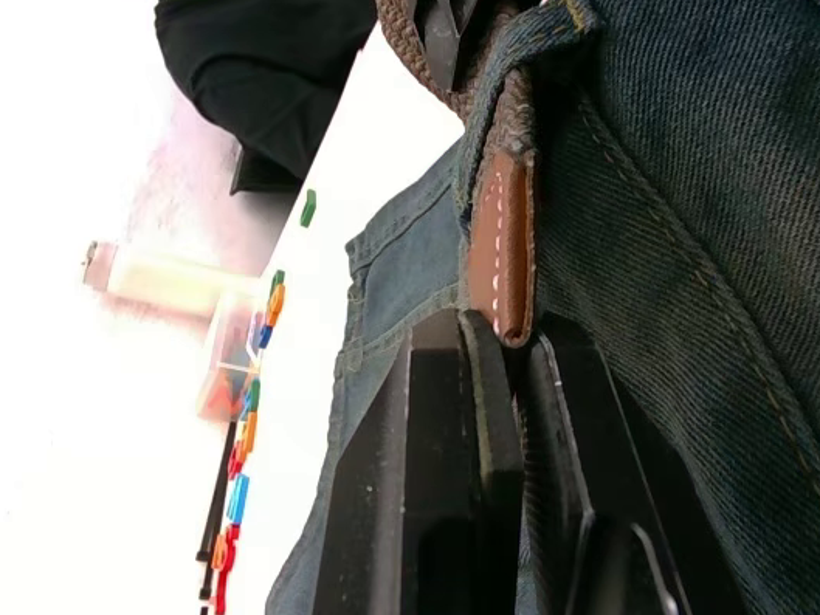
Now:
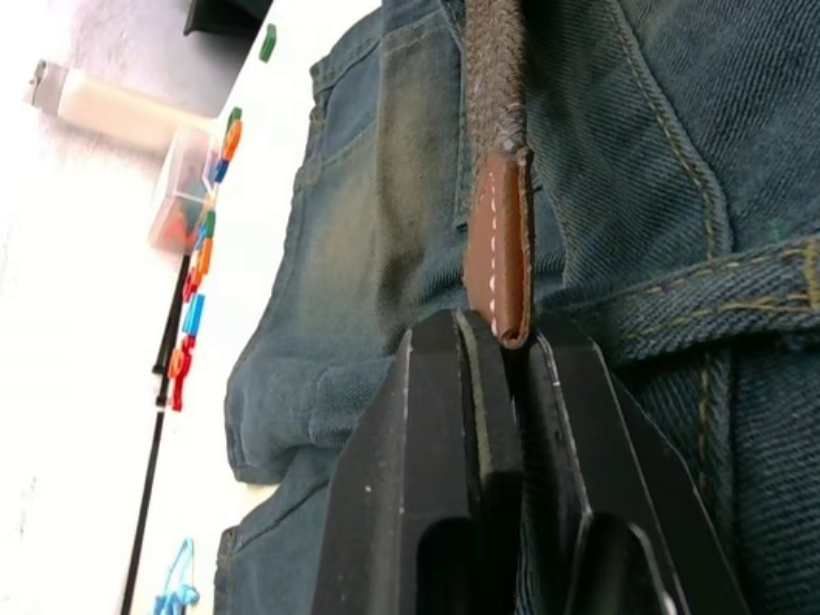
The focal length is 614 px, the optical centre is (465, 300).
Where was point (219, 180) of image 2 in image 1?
[263, 346]
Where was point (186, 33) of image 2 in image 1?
[232, 193]
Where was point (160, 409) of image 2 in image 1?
[204, 604]
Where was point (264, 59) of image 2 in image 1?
[304, 225]
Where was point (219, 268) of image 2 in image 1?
[263, 451]
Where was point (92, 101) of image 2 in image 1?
[140, 273]
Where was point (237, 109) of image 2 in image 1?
[280, 272]
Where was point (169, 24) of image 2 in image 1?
[216, 185]
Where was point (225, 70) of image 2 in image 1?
[269, 227]
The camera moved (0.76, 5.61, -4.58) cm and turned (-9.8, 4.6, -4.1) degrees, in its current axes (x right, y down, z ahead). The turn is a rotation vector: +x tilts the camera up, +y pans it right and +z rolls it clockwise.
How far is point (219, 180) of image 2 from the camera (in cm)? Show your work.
Same point in image 1: (263, 346)
Lens distortion: small
Without the rotation = (263, 346) rotated by (9.8, -4.6, 4.1) degrees = (207, 224)
Disparity in y = 224 - 180 = 44 px
Pixels from centre = 224 - 300 = -76 px
Depth = (focal length · move down - pixels from centre · move ahead) / disparity = (614 · 5.61 - (-76) · (-4.58)) / 44 = (3444.54 - 348.08) / 44 = 3096.46 / 44 = 70.4 cm
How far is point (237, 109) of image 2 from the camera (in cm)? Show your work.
Same point in image 1: (280, 272)
Lens distortion: small
Without the rotation = (280, 272) rotated by (9.8, -4.6, 4.1) degrees = (226, 147)
Disparity in y = 147 - 109 = 38 px
Pixels from centre = 147 - 300 = -153 px
Depth = (focal length · move down - pixels from centre · move ahead) / disparity = (614 · 5.61 - (-153) · (-4.58)) / 38 = (3444.54 - 700.74) / 38 = 2743.8 / 38 = 72.2 cm
